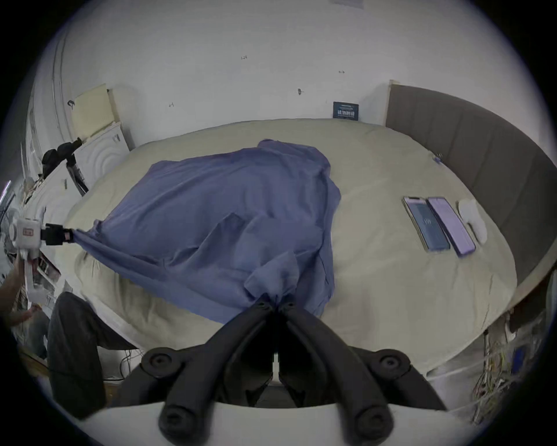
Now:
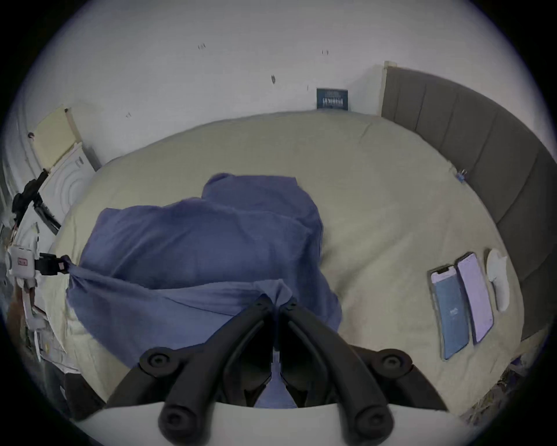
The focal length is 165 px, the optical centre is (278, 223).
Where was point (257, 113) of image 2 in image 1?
[284, 117]
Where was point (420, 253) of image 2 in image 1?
[396, 186]
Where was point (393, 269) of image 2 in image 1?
[376, 189]
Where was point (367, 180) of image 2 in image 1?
[362, 154]
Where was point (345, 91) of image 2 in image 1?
[357, 105]
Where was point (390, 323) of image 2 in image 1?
[377, 211]
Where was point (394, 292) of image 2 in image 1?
[377, 198]
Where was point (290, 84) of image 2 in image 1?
[313, 97]
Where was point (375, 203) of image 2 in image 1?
[365, 163]
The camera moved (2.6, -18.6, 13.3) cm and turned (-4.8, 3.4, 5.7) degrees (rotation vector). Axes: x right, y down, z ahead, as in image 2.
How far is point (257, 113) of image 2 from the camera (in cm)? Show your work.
Same point in image 1: (284, 117)
Lens distortion: too large to triangulate
Depth ≈ 76.1 cm
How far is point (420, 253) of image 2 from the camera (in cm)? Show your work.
Same point in image 1: (396, 186)
Lens distortion: too large to triangulate
Depth ≈ 19.2 cm
